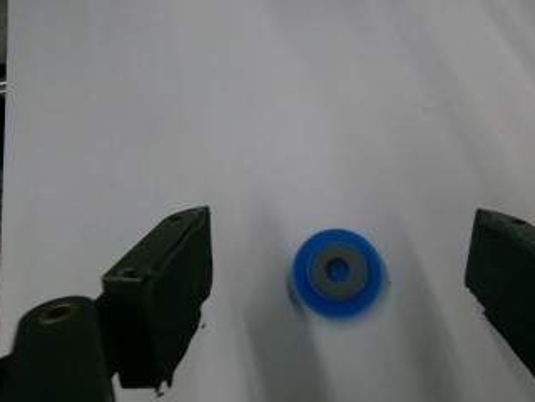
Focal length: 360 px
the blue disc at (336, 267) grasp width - 2.9 cm
